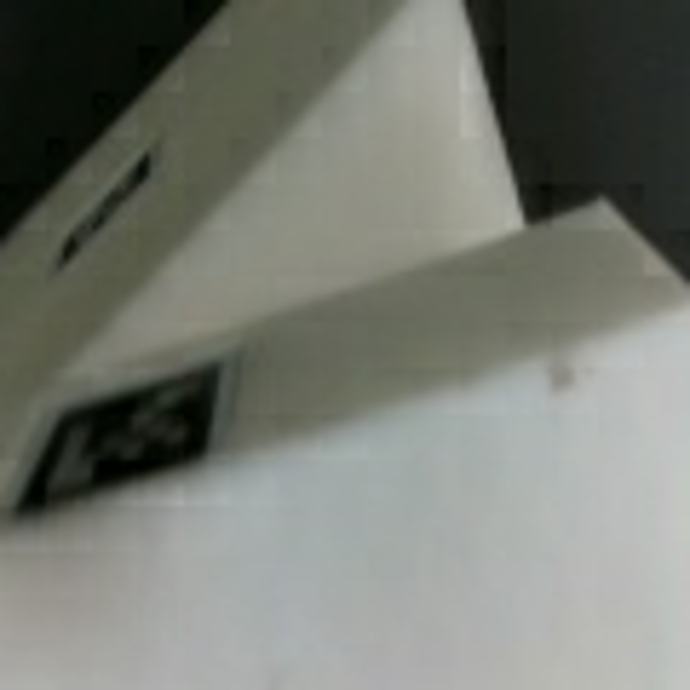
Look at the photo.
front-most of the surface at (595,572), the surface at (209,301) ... the surface at (595,572)
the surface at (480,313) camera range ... 103 millimetres
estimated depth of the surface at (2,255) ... 231 millimetres
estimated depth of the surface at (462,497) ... 90 millimetres
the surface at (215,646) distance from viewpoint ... 90 millimetres
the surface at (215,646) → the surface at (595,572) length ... 39 millimetres
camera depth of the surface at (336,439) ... 89 millimetres
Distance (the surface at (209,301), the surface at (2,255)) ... 126 millimetres
